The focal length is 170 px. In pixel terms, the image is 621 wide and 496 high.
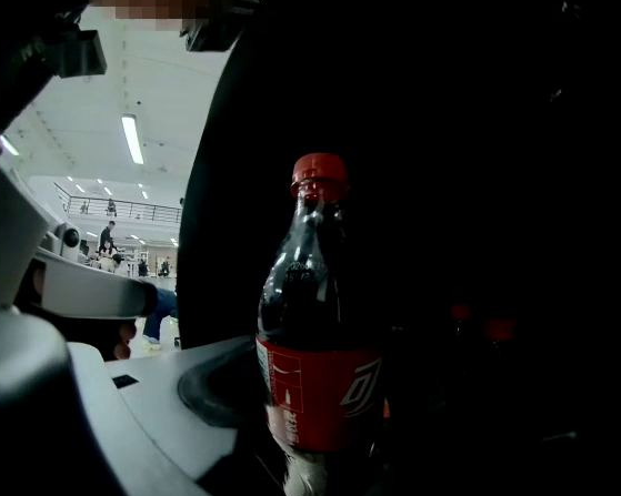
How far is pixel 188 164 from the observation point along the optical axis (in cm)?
268.4

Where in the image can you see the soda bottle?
[319, 385]

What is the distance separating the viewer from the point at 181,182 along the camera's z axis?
122.91 inches

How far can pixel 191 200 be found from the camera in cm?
16.3

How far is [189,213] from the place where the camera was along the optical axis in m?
0.163

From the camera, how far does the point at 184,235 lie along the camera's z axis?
0.160 m

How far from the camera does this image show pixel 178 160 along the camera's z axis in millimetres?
2500

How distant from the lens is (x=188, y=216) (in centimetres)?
16.2

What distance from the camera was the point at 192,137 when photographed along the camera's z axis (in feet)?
6.767
